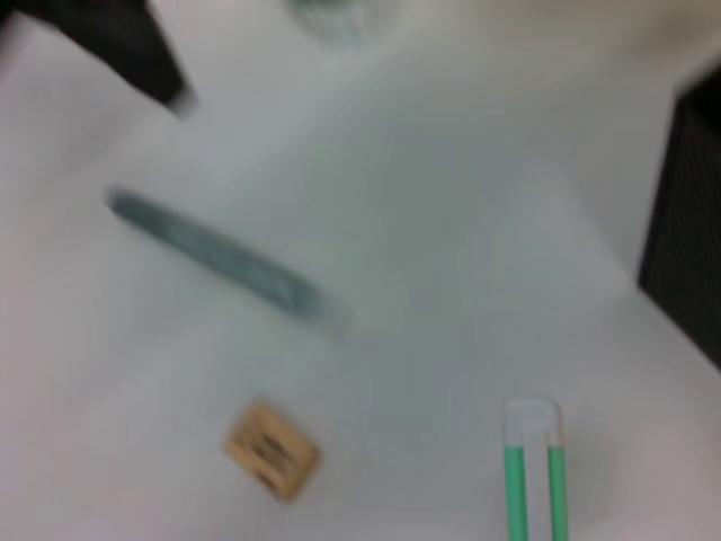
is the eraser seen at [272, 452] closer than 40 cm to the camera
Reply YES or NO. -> YES.
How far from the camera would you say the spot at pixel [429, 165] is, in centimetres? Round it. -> 29 cm.
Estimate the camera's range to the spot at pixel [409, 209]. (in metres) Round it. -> 0.29 m.
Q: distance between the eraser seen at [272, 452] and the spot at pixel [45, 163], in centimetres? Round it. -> 20 cm.
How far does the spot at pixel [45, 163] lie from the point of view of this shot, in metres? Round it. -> 0.35 m.
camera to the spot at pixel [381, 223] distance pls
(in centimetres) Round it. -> 29 cm.
